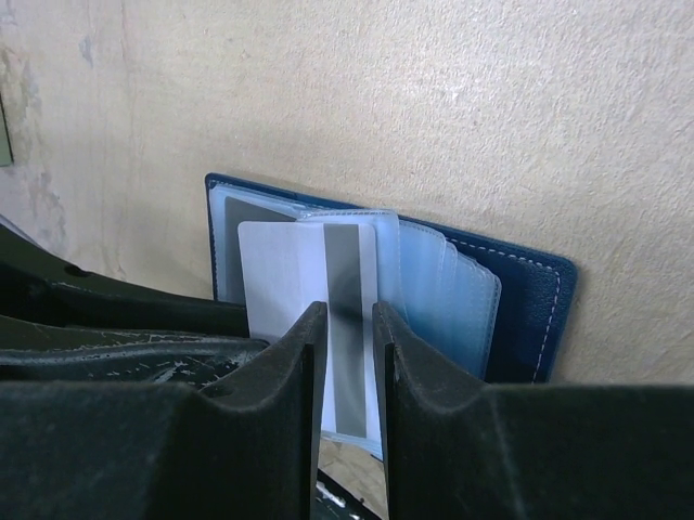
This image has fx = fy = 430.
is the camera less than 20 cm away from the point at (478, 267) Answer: Yes.
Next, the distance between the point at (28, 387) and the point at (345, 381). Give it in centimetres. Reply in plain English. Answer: Going straight from the point at (28, 387) to the point at (345, 381) covers 13.8 cm.
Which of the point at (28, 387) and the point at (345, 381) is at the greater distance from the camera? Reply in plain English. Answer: Of the pair the point at (28, 387) and the point at (345, 381), the one farther out is the point at (345, 381).
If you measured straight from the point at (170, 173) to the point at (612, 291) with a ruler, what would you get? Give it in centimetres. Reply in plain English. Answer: The point at (170, 173) and the point at (612, 291) sit about 21.1 cm from each other.
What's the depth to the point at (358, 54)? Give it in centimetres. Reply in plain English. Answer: The range from the camera to the point at (358, 54) is 13.7 cm.
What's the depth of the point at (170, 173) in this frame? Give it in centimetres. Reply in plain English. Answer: The scene depth at the point at (170, 173) is 22.8 cm.
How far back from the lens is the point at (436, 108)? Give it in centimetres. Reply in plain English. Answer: The picture puts the point at (436, 108) at a depth of 12.6 cm.
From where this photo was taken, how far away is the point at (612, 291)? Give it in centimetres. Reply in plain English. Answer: From where the picture was taken, the point at (612, 291) is about 10.8 cm away.
